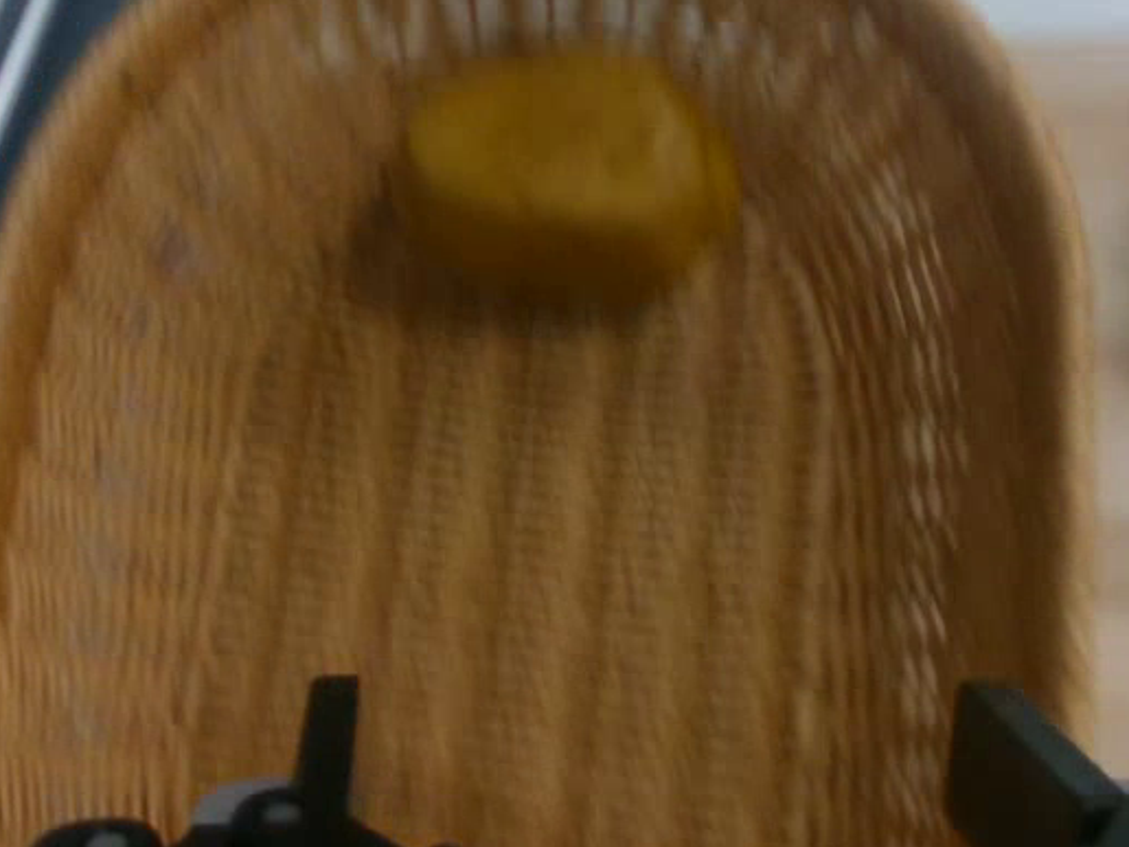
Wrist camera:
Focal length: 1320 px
Would the orange-yellow pepper go between two walls 5.6 centimetres apart?

no

